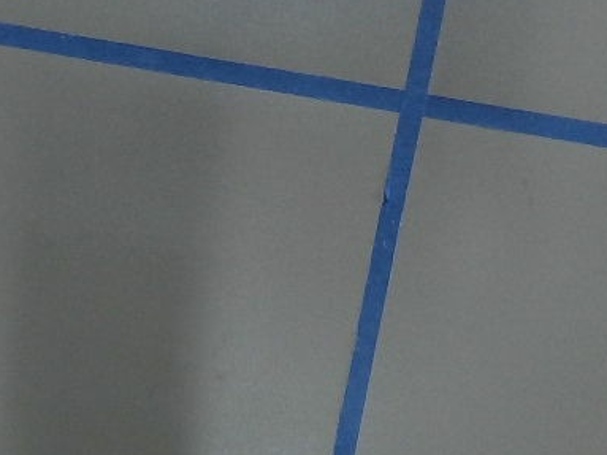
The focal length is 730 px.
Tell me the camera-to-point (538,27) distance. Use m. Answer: about 0.340 m
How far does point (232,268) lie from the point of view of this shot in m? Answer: about 0.337 m
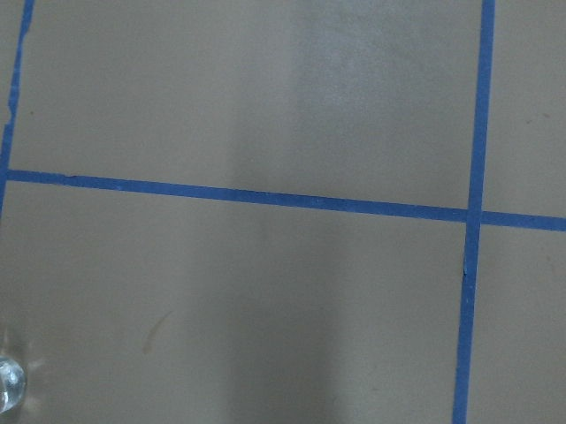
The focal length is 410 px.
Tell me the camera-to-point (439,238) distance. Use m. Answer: about 0.317 m
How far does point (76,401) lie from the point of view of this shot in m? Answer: about 0.341 m
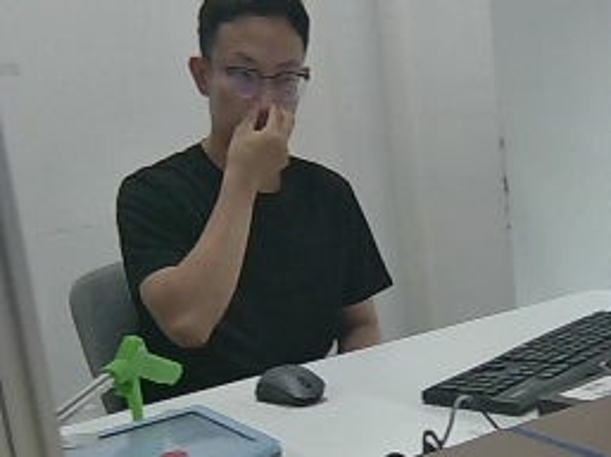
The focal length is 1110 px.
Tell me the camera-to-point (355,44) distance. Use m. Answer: about 2.785 m
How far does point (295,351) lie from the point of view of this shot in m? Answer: about 1.873 m
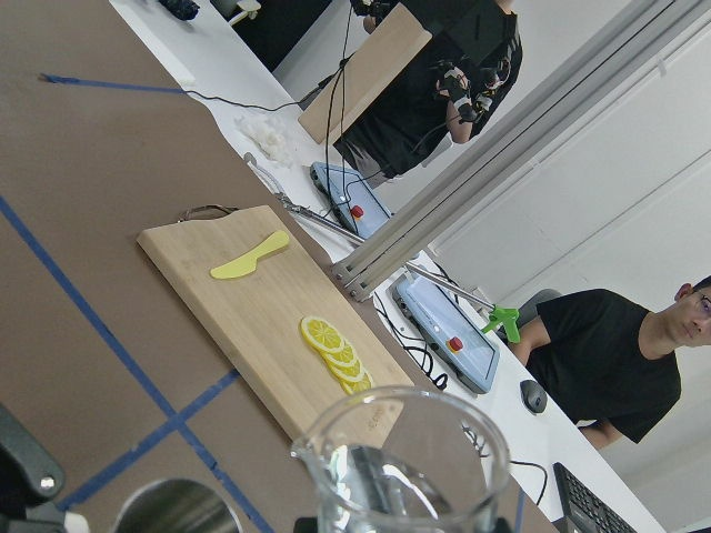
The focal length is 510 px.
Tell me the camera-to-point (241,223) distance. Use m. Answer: about 0.648 m
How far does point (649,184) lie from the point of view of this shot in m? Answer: about 2.293 m
